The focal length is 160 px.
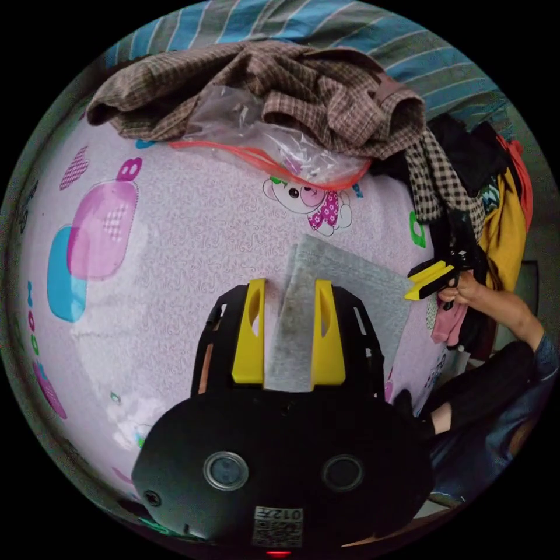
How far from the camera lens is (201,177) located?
0.178 meters

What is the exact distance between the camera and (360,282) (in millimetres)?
238

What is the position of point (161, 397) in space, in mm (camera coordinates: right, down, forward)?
(-173, 161, 164)

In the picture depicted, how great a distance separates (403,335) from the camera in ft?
0.963

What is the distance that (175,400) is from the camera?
16.9cm

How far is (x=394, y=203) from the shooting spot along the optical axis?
0.283m

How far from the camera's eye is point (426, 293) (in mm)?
227

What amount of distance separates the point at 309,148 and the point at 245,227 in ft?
0.491

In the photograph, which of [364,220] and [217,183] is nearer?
[217,183]

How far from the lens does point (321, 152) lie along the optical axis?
187mm

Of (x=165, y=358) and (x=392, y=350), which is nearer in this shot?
(x=165, y=358)

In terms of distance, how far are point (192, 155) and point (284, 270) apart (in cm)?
21.9

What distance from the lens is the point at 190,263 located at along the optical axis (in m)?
0.180

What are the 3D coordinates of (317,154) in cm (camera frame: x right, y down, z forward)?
(5.1, -18.7, 18.9)

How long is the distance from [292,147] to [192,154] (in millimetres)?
145

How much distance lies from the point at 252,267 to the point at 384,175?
0.357 meters

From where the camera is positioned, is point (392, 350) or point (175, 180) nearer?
point (175, 180)

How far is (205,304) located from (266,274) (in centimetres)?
8.4

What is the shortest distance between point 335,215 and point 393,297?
0.176m

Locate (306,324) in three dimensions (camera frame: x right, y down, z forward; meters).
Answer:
(0.033, 0.052, 0.216)

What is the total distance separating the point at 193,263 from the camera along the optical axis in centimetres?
18.1
